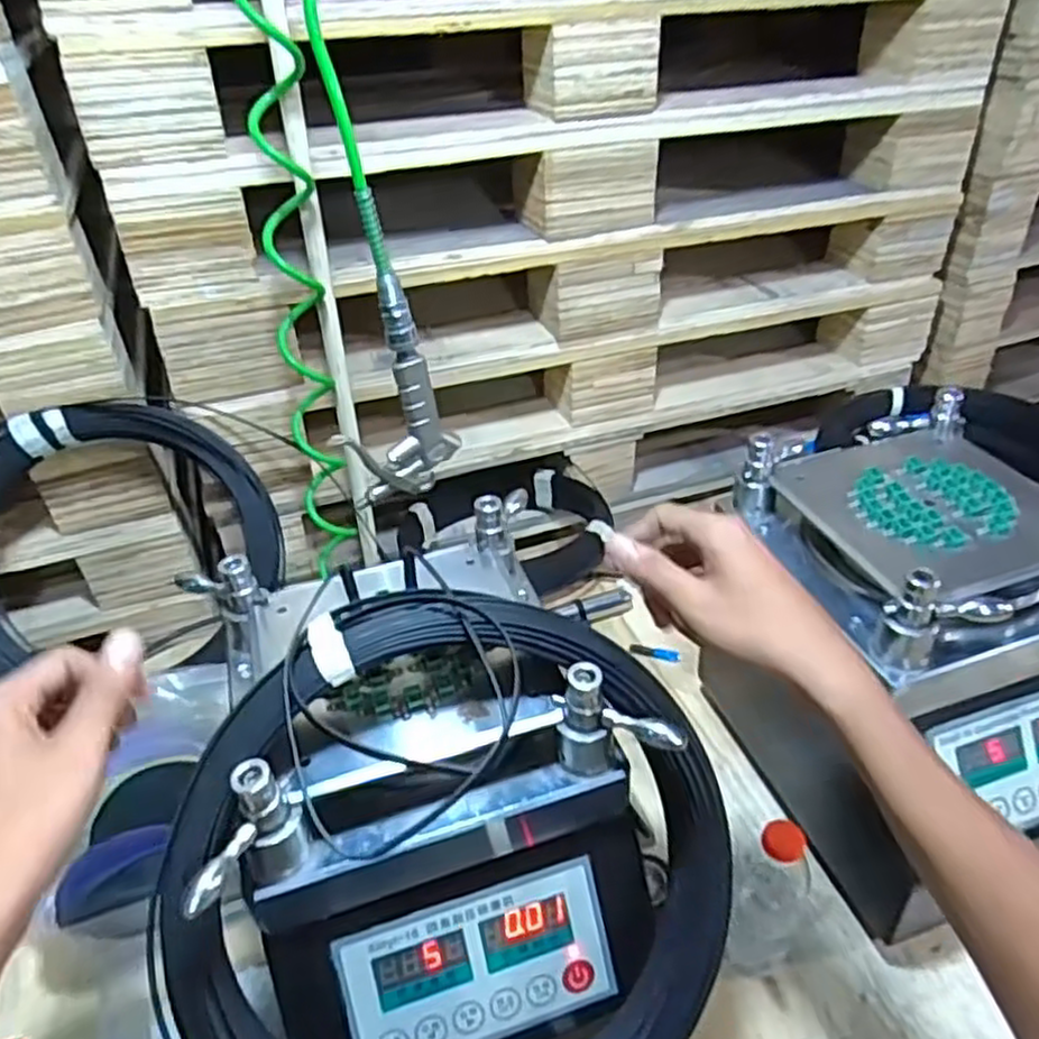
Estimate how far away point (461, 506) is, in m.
0.979
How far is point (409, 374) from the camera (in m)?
0.599
